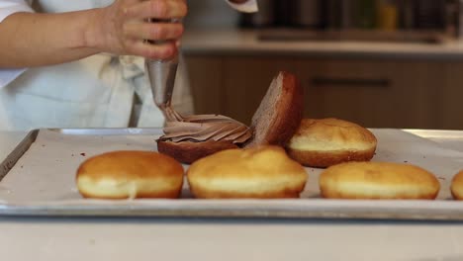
Which is the more faraway one, the piped cream swirl near [206, 130] or the cabinet handle near [350, 82]? Answer in a sentence. -> That would be the cabinet handle.
Need to know how long the piped cream swirl near [206, 130] is before moving on. Answer in a sentence. -> I'd guess 0.10m.
What distance separates the piped cream swirl near [206, 130] from the cabinet handle near [350, 82]? Answer in a sentence. -> It's about 1.17m.
From the image, estimate how long the cabinet handle near [350, 82] really is. Answer in a sentence. -> I make the cabinet handle near [350, 82] about 0.15m.
